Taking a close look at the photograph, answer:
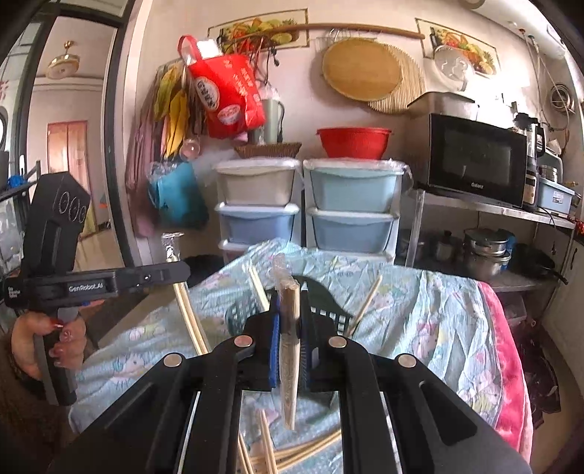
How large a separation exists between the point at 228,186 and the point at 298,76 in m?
0.645

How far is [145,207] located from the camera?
1145 mm

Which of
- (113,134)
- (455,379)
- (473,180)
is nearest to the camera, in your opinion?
(455,379)

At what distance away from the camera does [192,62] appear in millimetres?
656

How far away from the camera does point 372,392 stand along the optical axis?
5.2 centimetres

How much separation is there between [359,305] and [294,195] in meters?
0.505

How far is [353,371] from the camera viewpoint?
0.204 feet

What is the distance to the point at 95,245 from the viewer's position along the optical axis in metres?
2.639

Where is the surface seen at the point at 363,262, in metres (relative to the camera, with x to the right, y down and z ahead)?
(0.216, 0.077, 0.660)

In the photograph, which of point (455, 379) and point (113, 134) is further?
point (113, 134)

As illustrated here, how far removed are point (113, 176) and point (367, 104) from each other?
1.564 m

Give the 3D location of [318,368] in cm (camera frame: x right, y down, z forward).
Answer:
(0.9, 4.5, 6.9)

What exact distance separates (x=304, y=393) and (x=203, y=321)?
0.257 m

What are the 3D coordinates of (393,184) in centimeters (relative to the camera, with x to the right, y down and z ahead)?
(34.1, -17.7, 69.4)

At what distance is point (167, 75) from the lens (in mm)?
919

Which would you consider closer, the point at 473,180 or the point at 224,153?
the point at 473,180

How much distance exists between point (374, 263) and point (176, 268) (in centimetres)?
59.7

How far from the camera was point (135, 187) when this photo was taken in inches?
43.53

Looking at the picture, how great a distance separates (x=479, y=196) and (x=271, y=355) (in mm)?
814

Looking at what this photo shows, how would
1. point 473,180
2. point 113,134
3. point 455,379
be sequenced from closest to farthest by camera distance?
point 455,379 < point 473,180 < point 113,134

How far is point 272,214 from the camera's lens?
2.656ft

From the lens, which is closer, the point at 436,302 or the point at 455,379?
the point at 455,379

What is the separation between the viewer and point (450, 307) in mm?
412
